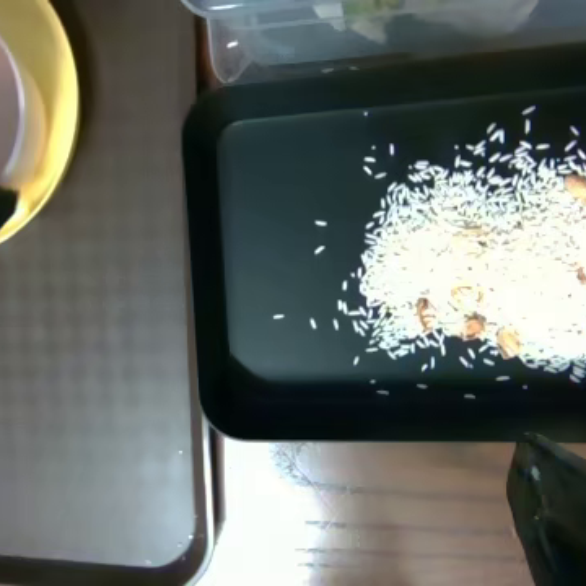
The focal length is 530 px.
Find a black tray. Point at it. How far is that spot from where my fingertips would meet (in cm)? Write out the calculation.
Where the fingertips would meet: at (236, 484), depth ≈ 9.5 cm
Black tray: at (280, 137), depth ≈ 30.2 cm
Ahead = object depth − fingertip depth = 30.2 − 9.5 = 20.7 cm
Right of the fingertips ≈ 2.5 cm
Down from the fingertips ≈ -12.3 cm
Straight-line distance = √(ahead² + right² + down²) = √(20.7² + 2.5² + (-12.3)²) = 24.2 cm
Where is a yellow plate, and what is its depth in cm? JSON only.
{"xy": [34, 41], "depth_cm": 31.1}
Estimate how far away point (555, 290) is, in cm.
28.1
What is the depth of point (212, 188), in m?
0.310
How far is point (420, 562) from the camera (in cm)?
31.2
